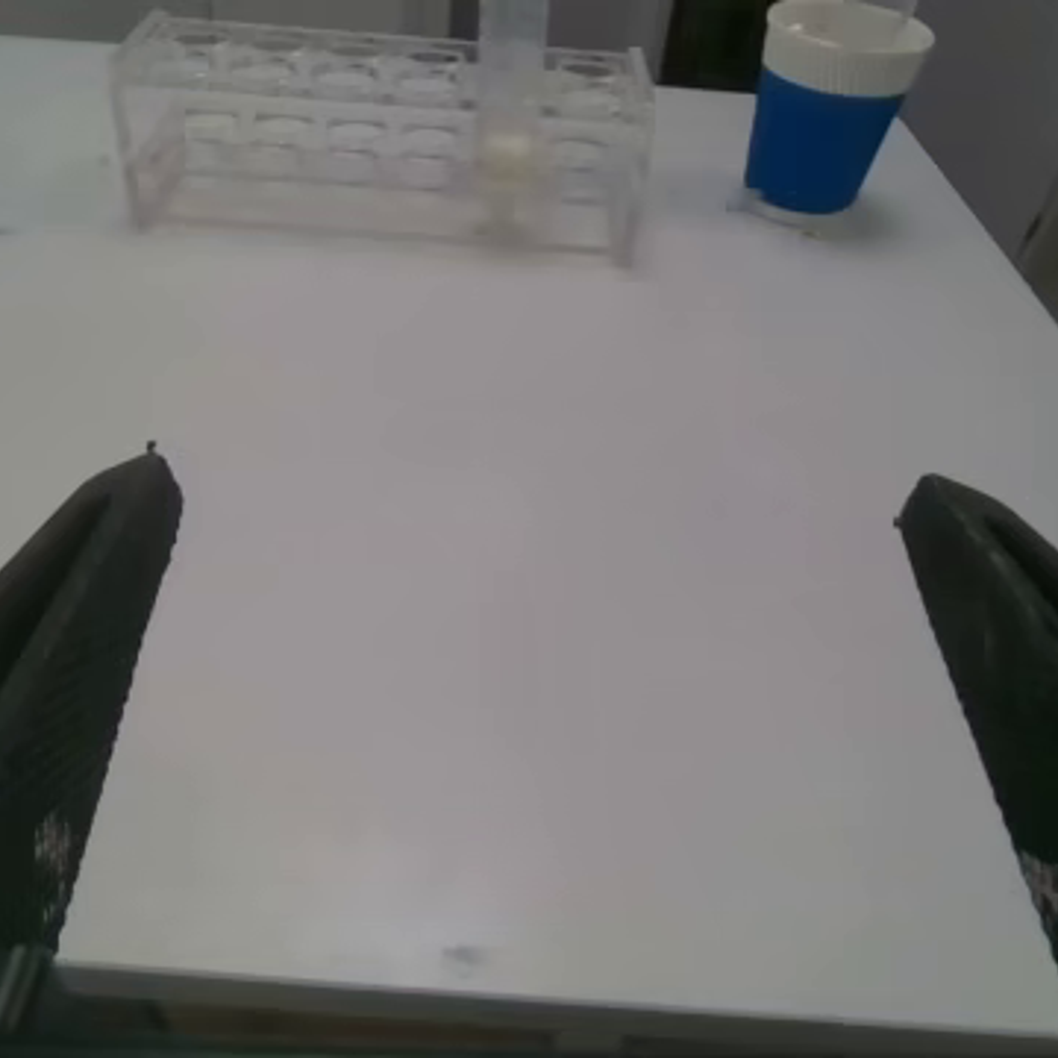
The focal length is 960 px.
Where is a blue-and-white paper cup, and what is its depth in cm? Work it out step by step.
Pixel: (841, 57)
Opposite edges: (759, 103), (892, 122)
Apparent size = √((892 - 759)² + (122 - 103)²) = 134 px
Physical size ≈ 6.4 cm
Distance = focal length · physical size / apparent size = 960 · 6.4 / 134 = 45.9 cm
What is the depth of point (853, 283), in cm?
44.9
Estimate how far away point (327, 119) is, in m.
0.43
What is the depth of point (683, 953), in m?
0.22
